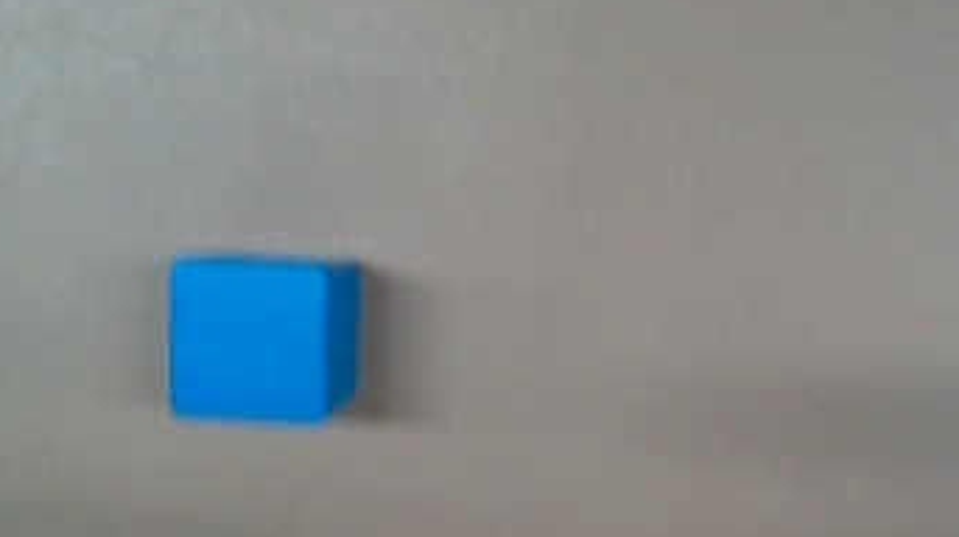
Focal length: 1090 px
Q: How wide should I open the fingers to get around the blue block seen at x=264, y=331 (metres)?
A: roughly 0.058 metres
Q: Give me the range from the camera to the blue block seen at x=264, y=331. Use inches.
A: roughly 12.6 inches
